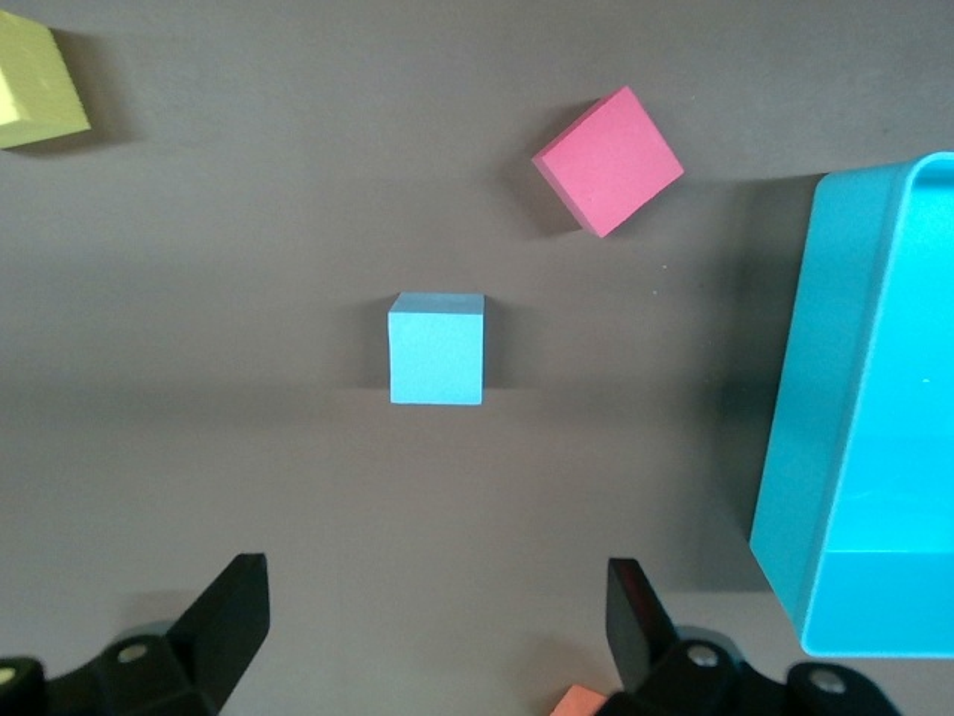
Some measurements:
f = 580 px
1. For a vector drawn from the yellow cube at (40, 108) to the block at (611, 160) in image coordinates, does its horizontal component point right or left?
right
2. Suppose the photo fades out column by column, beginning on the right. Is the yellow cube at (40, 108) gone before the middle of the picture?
no
